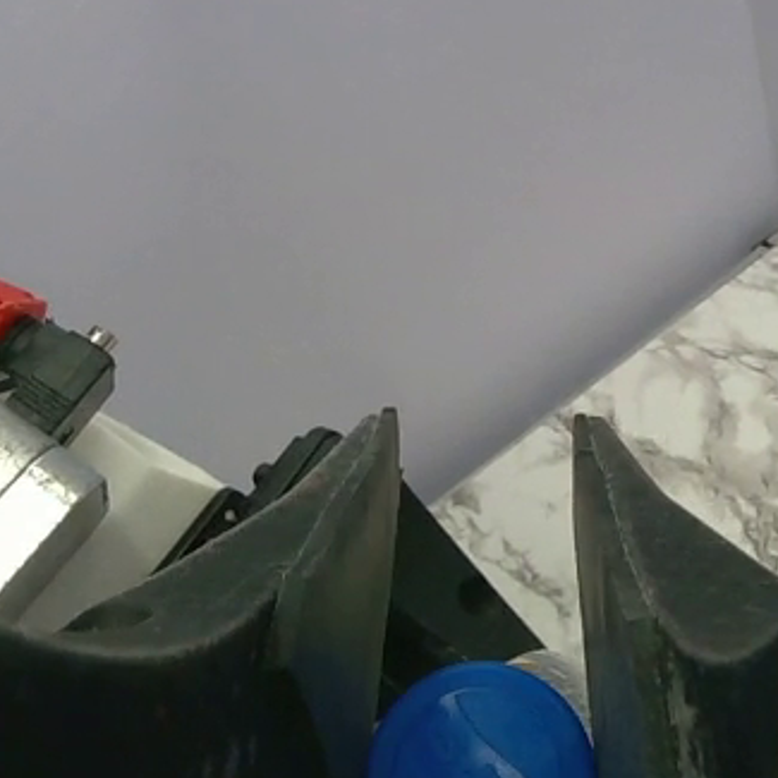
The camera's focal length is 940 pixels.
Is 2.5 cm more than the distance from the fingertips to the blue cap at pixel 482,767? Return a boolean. False
